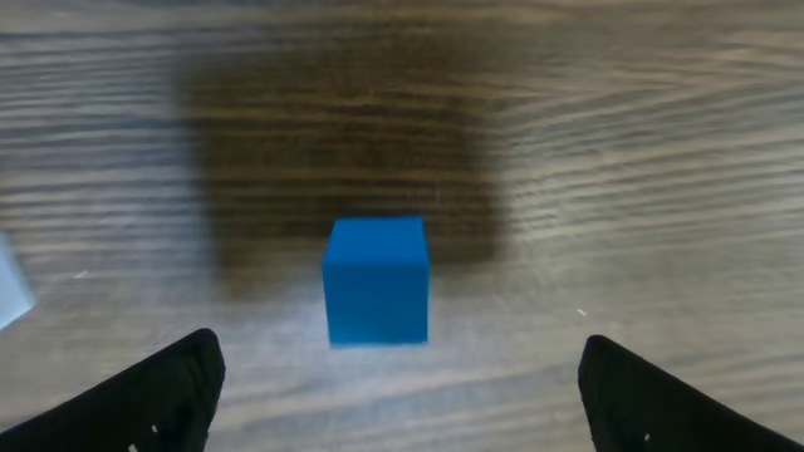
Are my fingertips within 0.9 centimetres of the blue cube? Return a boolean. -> False
